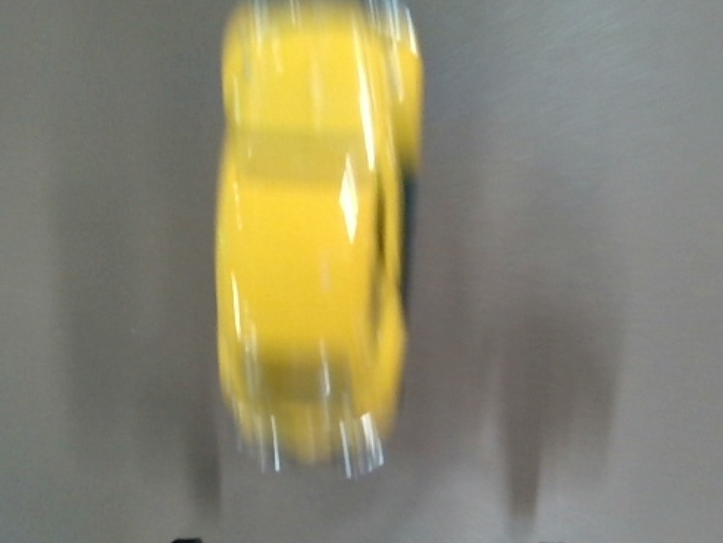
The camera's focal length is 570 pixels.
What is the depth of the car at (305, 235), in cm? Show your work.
Physical span ≈ 4.0 cm
Edges: (217, 232), (403, 239)
Span in the image = √((403 − 217)² + (239 − 232)²) = 186 px
Depth = focal length × physical span / span in the image = 570 × 4.0 / 186 = 12.3 cm
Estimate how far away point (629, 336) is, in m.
0.157
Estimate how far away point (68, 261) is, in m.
0.159
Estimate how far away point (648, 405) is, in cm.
16.0
